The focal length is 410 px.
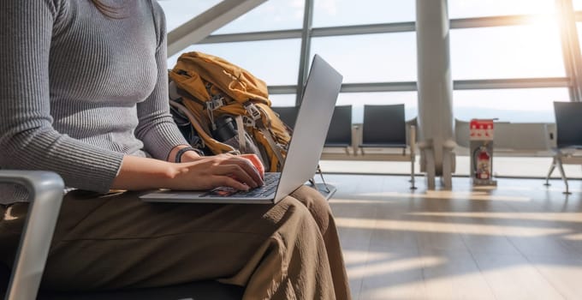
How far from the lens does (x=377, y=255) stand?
6.82ft

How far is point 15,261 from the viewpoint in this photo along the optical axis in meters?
0.41

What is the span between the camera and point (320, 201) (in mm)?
804

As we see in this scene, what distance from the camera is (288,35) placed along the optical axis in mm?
6293

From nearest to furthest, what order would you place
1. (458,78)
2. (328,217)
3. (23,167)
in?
(23,167), (328,217), (458,78)

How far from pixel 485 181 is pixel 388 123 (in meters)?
1.33

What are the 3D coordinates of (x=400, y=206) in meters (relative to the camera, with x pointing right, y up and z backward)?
(0.95, -0.49, -3.53)

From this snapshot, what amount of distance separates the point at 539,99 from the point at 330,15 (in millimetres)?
3220

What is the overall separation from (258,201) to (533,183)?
550 centimetres

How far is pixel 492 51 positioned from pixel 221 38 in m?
4.01

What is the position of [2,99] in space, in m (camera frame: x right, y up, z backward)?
(-0.43, 0.08, -0.61)

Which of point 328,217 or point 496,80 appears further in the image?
point 496,80

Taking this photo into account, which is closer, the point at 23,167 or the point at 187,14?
the point at 23,167

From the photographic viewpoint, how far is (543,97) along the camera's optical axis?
5672 millimetres

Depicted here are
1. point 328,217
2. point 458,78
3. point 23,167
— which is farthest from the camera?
point 458,78

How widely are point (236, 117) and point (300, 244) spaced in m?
0.99

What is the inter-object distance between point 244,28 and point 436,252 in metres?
5.06

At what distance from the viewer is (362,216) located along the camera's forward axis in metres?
3.08

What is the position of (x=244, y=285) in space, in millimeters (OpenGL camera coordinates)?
(-71, -206, -617)

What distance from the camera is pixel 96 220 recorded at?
0.64 metres

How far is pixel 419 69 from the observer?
5.24m

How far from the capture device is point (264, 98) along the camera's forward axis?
168cm

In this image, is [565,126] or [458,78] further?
[458,78]
